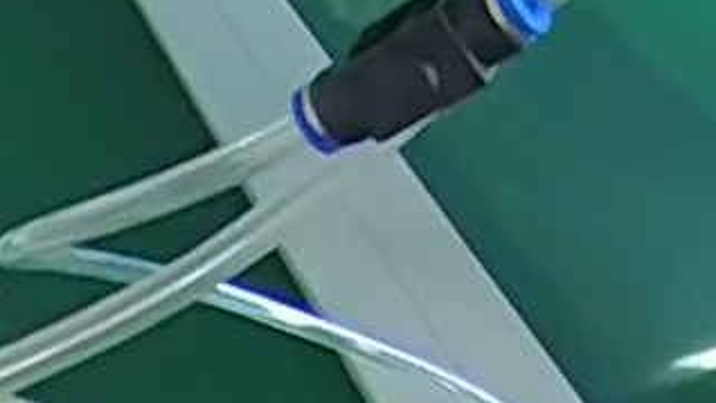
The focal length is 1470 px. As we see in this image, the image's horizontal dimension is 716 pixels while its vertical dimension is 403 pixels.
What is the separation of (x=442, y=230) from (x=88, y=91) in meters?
0.247

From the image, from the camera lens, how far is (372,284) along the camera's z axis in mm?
687

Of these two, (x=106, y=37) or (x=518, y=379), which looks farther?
(x=106, y=37)

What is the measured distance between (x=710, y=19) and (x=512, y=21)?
79.1 cm

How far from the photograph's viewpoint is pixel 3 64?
33.68 inches

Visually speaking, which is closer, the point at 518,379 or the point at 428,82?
the point at 428,82

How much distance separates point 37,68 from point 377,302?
0.282 m

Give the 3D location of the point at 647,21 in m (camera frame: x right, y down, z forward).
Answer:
(0.209, -0.130, 1.063)

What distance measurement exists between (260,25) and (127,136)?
0.379 feet

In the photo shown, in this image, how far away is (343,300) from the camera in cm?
69.2

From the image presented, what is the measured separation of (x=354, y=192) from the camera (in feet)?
2.310

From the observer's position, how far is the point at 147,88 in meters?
0.837

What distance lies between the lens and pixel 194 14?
34.76 inches

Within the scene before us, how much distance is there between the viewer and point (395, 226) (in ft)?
2.282

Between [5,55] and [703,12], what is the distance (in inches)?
18.30

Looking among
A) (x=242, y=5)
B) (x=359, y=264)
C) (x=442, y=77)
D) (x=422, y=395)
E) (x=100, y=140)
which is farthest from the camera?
(x=242, y=5)

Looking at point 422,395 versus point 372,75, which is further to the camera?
point 422,395

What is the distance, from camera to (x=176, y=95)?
82.8 centimetres

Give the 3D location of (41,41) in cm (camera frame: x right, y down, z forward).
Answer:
(-18.5, -9.3, 87.0)

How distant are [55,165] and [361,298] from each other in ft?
0.670

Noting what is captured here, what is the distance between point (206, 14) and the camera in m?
0.883

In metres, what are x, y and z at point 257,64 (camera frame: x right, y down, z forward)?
(-0.057, -0.078, 0.844)

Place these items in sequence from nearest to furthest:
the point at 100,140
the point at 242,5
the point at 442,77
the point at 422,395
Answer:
1. the point at 442,77
2. the point at 422,395
3. the point at 100,140
4. the point at 242,5
